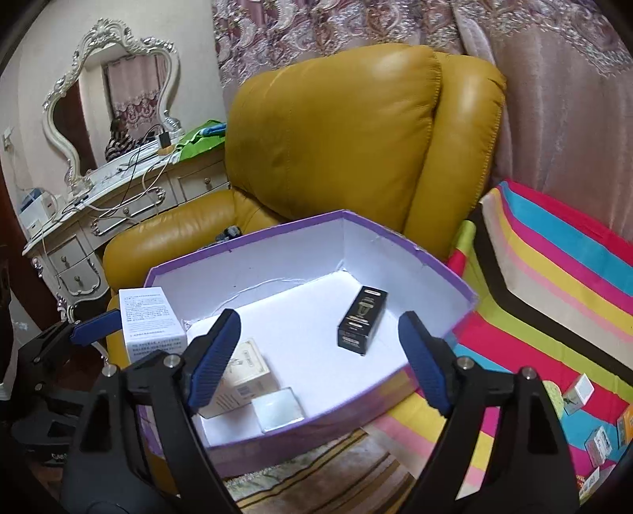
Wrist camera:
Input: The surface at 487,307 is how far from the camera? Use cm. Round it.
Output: Looks like 32cm.
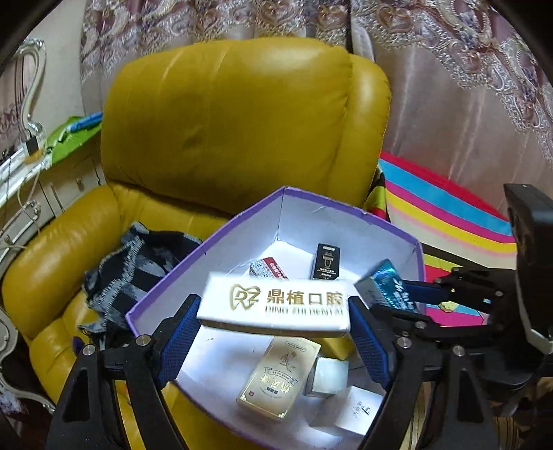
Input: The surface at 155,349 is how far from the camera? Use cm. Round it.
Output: Looks like 7cm.
